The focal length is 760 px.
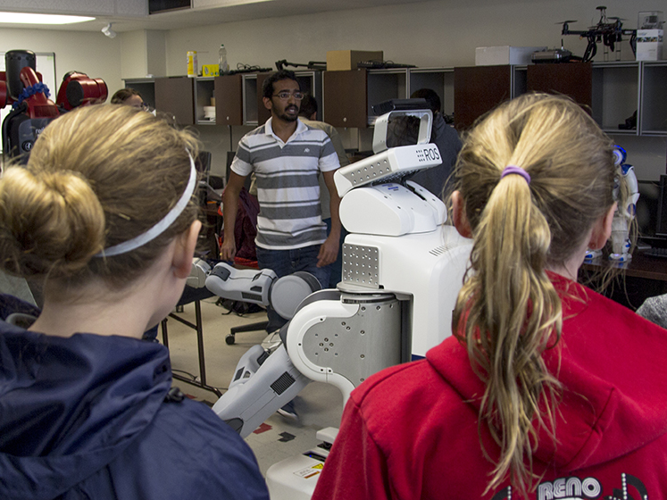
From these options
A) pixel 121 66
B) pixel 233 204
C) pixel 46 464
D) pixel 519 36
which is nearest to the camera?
pixel 46 464

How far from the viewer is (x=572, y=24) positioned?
4527 millimetres

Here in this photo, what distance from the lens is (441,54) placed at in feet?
17.1

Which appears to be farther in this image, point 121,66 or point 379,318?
point 121,66

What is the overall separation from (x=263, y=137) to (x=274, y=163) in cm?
16

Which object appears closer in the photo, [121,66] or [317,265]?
[317,265]

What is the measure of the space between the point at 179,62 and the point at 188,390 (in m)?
4.42

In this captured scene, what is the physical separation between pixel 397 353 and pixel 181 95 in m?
5.10

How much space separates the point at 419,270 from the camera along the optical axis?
64.7 inches

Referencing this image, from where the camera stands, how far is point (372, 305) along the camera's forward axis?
1725 millimetres

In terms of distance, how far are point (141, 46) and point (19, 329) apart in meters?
7.02

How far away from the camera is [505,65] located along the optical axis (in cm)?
431

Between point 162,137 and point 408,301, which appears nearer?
point 162,137

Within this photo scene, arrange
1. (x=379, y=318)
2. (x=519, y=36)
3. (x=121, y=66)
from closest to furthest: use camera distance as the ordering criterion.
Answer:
(x=379, y=318), (x=519, y=36), (x=121, y=66)

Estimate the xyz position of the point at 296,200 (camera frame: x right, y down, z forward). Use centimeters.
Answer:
(-17, -24, 361)

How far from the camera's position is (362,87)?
5.06m

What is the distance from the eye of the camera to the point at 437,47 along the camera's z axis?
5.25 m

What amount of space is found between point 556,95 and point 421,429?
43 cm

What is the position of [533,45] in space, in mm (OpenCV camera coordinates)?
(1222, -1255, 4729)

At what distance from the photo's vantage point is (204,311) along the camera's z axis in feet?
16.9

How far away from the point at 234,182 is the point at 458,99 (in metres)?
1.52

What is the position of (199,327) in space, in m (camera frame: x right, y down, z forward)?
(-0.66, 0.38, 3.69)

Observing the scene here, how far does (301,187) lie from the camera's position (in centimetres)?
361
